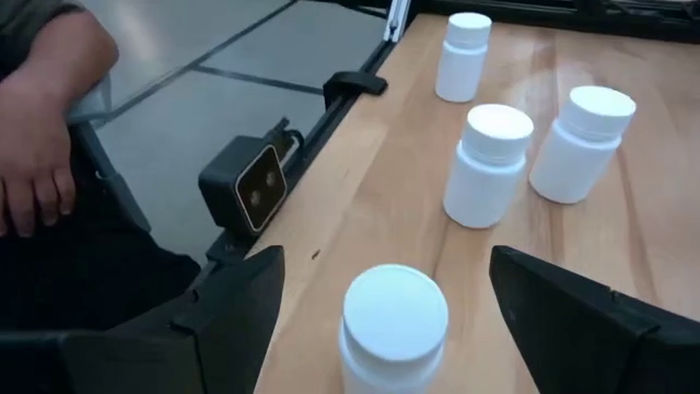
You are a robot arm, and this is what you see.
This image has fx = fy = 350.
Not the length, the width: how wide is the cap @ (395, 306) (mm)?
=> 34
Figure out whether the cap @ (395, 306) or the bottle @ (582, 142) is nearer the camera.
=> cap
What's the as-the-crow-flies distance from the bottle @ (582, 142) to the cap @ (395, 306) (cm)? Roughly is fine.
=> 17
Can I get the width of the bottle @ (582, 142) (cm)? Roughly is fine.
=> 4
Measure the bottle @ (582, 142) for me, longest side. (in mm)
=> 77
